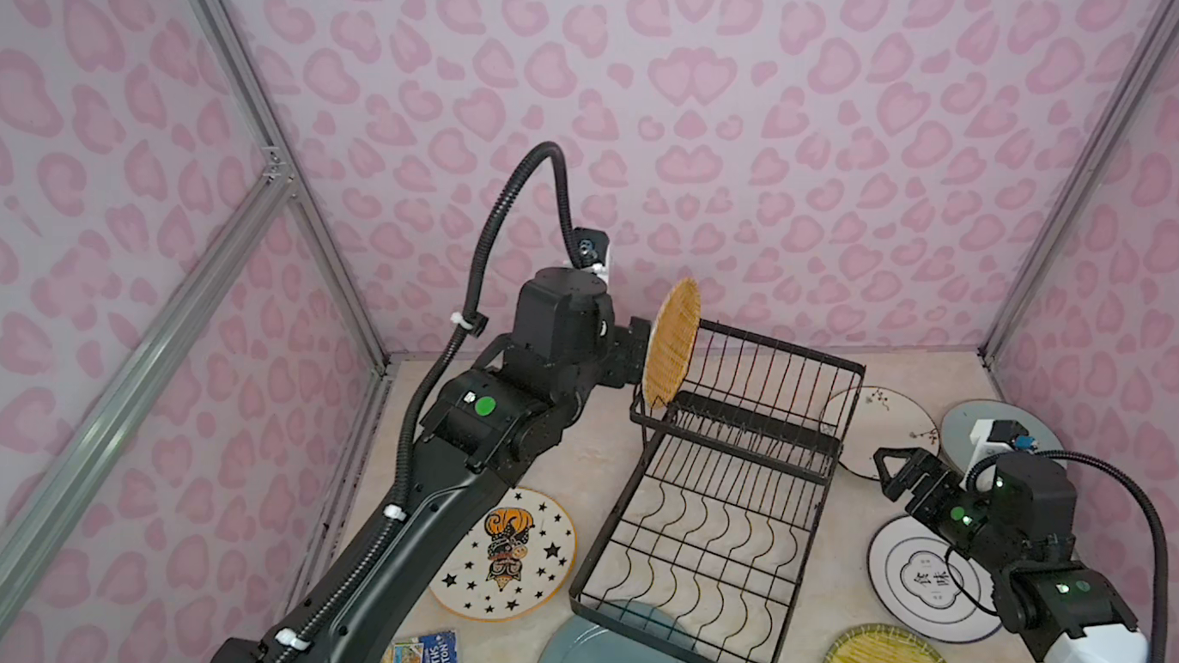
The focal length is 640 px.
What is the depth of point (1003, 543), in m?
0.616
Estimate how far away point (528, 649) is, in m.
0.880
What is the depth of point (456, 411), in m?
0.466
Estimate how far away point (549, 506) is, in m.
0.999
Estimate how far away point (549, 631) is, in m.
0.888
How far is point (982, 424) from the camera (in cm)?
71.3
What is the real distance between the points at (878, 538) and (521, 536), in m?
0.536
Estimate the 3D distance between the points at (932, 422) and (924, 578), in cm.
28.7
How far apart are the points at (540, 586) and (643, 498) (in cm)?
21.1
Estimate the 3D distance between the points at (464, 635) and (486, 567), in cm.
9.8
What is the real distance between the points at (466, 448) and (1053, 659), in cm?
50.3
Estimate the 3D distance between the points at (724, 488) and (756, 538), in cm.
9.2
